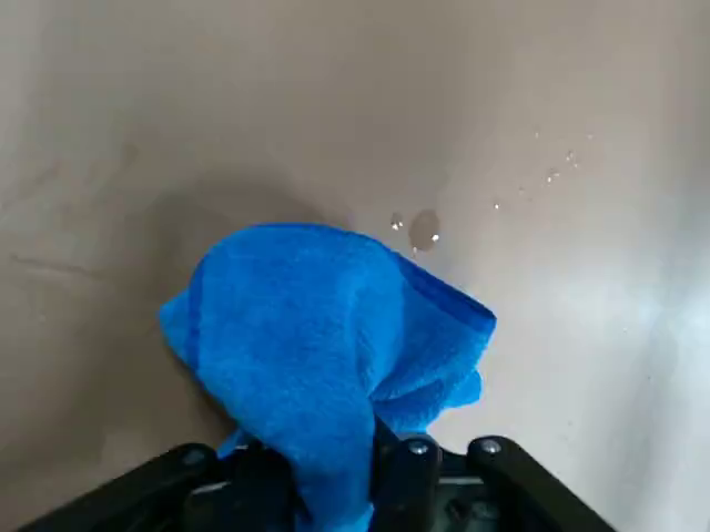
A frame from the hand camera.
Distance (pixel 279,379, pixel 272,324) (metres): 0.015
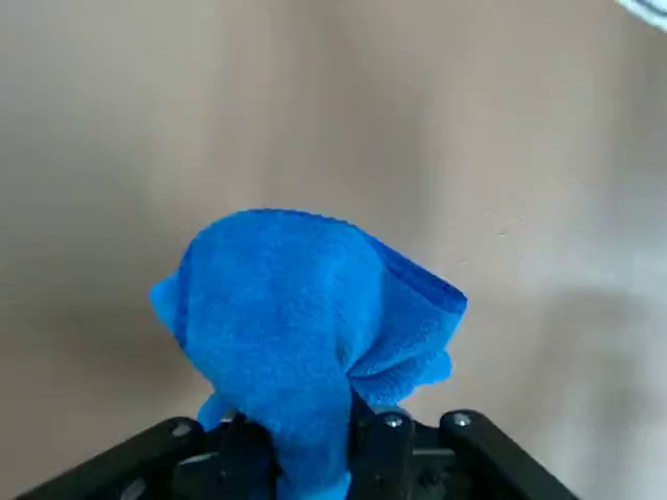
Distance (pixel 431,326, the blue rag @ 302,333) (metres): 0.055
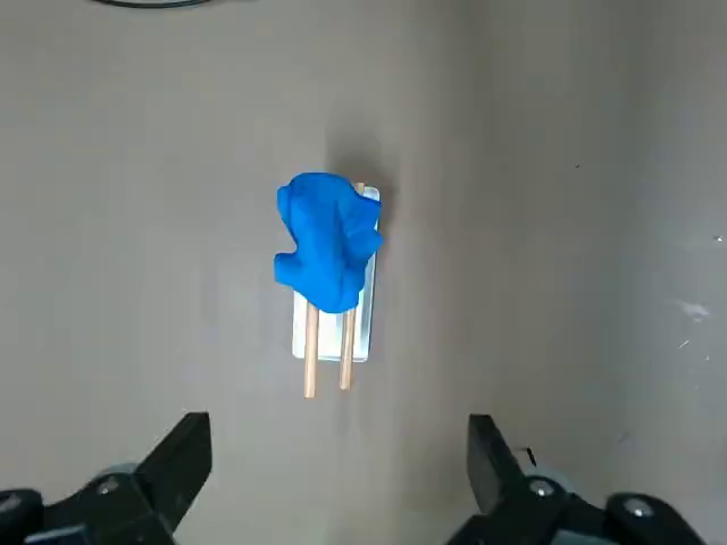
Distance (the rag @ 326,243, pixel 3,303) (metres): 0.515
